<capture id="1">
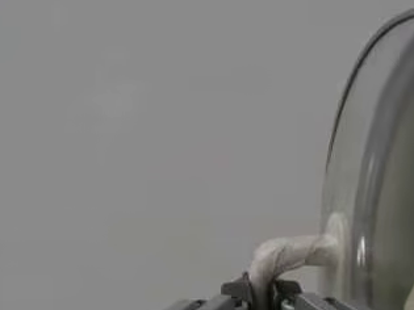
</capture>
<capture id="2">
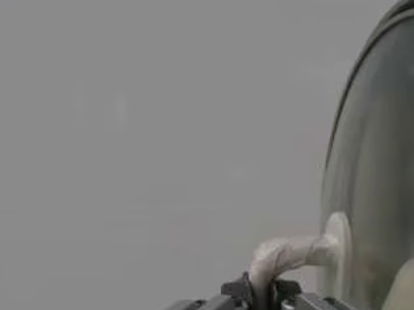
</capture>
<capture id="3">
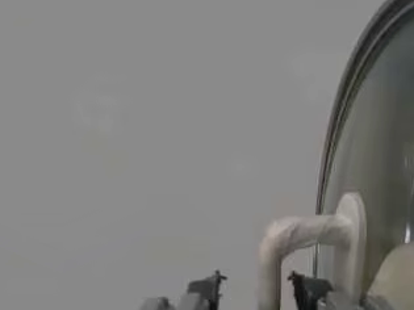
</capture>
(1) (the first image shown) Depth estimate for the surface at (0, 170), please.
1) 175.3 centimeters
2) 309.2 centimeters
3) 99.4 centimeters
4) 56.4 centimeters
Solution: 4
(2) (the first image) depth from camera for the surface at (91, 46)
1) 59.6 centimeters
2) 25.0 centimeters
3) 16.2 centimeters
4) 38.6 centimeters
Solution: 1
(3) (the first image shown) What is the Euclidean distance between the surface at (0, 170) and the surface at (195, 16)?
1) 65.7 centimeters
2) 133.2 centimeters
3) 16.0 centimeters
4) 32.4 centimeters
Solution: 4
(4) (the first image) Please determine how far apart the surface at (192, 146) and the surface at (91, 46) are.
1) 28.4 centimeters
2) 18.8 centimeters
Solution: 2
